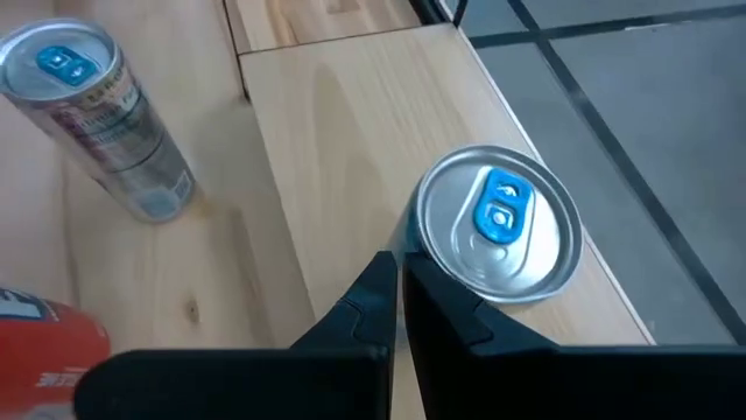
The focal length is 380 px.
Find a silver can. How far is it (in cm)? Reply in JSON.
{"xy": [68, 82], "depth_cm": 17.1}
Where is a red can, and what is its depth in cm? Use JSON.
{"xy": [53, 338], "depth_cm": 18.6}
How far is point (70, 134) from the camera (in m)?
0.184
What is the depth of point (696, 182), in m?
1.497
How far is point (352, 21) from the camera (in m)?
0.402
